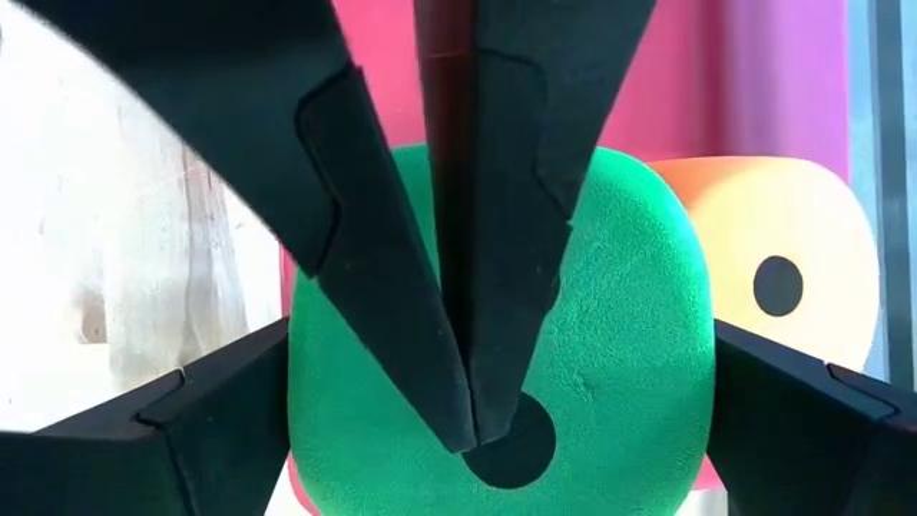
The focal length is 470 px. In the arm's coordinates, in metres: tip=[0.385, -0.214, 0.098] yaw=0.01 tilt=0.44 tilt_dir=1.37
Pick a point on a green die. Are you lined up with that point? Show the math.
Green die: at (629, 316)
Spot straight below the gripper: (502, 336)
Error right in the picture ≈ 0.015 m
Error up in the picture ≈ 0.006 m
Picture right, in the arm's axes = (cos(yaw), sin(yaw)) = (cos(0.01), sin(0.01)) = (1.000, 0.010)
Picture up, in the arm's axes = (-sin(yaw), cos(yaw)) = (-0.010, 1.000)
Move = error right · picture right + error up · picture up = 0.015 · (1.000, 0.010) + 0.006 · (-0.010, 1.000) = (0.015, 0.006) m
Goal = tip + move = (0.385, -0.214) + (0.015, 0.006) = (0.400, -0.208) m
Distance to move = √(0.015² + 0.006²) = 0.016 m
Lined up (within 0.02 m)? 0.016 < 0.02, so yes
